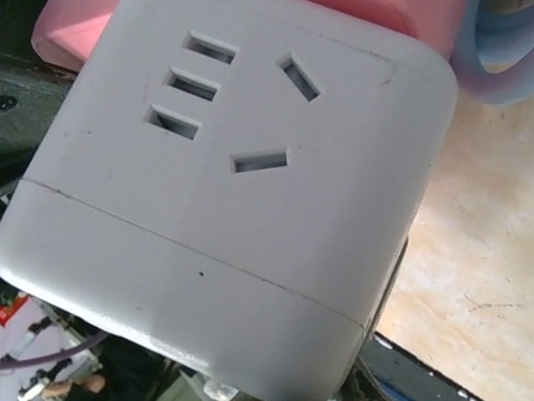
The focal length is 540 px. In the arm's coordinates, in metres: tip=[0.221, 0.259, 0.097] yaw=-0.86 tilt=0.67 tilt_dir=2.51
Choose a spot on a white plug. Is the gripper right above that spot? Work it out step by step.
White plug: pixel (205, 224)
Where the gripper would land: (470, 172)
Error right in the image: about -0.007 m
Error up in the image: about 0.070 m, after correcting for the viewing angle (in raw pixels, the point is below the landing spot)
Image right, in the arm's axes = (cos(yaw), sin(yaw)) = (cos(-0.86), sin(-0.86)) = (0.652, -0.758)
Image up, in the arm's axes = (-sin(yaw), cos(yaw)) = (0.758, 0.652)
Move = error right * image right + error up * image up = -0.007 * (0.652, -0.758) + 0.070 * (0.758, 0.652) = (0.048, 0.051) m
Target = tip + move = (0.221, 0.259) + (0.048, 0.051) = (0.269, 0.310) m
Length of the move = sqrt(0.048^2 + 0.051^2) = 0.070 m
Lined up (within 0.02 m)? 0.070 >= 0.02, so no
